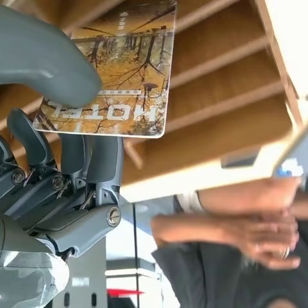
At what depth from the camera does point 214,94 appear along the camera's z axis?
186 millimetres

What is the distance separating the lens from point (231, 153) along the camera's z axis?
0.19 m

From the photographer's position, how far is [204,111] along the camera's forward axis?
18.5cm

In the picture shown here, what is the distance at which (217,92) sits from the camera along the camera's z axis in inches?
7.32
